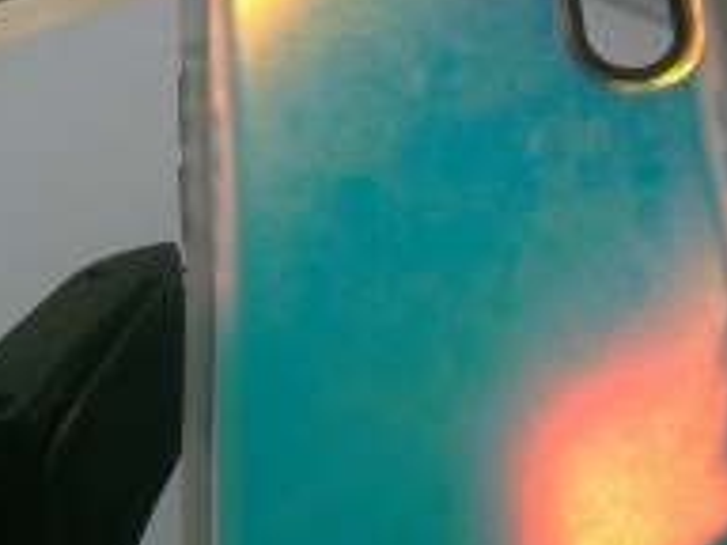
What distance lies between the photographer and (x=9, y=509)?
0.069 m

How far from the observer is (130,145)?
318 millimetres

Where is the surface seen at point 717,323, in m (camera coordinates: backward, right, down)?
(-0.082, 0.036, 0.005)

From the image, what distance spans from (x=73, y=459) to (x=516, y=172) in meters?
0.051

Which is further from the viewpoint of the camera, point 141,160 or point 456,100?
point 141,160

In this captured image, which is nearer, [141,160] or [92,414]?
[92,414]

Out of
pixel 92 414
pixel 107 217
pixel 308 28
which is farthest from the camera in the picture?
pixel 107 217

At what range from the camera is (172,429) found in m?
0.089

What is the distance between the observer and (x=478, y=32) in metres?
0.092

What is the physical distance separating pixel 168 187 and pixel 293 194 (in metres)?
0.217

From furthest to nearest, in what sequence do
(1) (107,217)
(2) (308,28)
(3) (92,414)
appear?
(1) (107,217)
(2) (308,28)
(3) (92,414)

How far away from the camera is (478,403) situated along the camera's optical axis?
83 millimetres

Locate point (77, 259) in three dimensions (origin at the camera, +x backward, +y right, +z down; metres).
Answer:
(-0.275, -0.093, -0.005)

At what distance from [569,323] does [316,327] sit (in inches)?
1.03

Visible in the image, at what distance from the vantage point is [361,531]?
81 millimetres

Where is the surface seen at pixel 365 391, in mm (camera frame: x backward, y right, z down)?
(-84, 0, 12)

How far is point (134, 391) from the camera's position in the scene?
0.266ft

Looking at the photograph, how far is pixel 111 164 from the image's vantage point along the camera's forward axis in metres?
0.310

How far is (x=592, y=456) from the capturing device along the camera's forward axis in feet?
0.266

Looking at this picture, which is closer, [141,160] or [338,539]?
[338,539]

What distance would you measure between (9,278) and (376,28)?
0.214 meters
